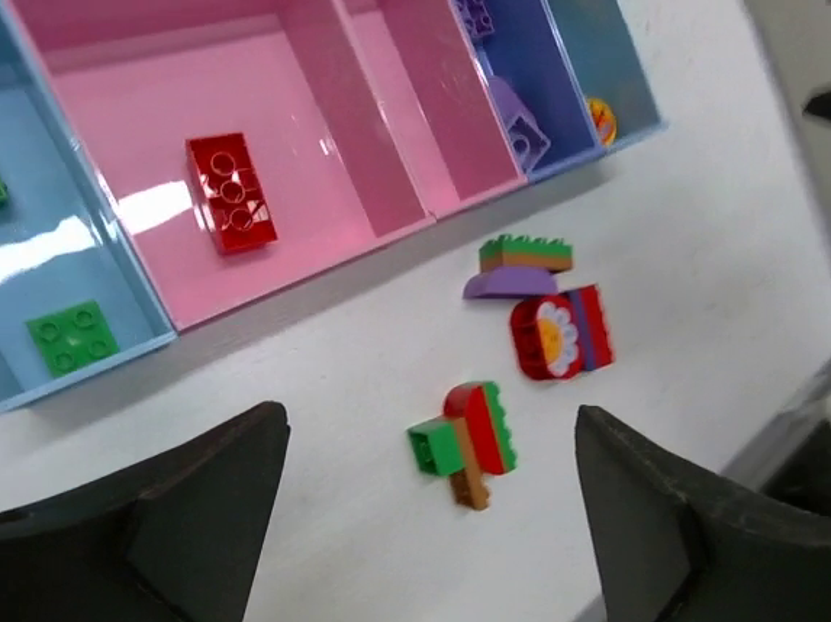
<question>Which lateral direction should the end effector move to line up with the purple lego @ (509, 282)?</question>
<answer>right</answer>
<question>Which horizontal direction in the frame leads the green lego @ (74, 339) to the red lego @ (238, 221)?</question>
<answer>right</answer>
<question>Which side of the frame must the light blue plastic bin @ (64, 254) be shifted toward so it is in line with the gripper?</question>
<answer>right</answer>
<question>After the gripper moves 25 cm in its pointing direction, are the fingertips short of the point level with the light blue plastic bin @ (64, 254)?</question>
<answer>nope</answer>
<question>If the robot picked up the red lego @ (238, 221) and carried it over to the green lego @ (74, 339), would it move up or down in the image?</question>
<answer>down</answer>
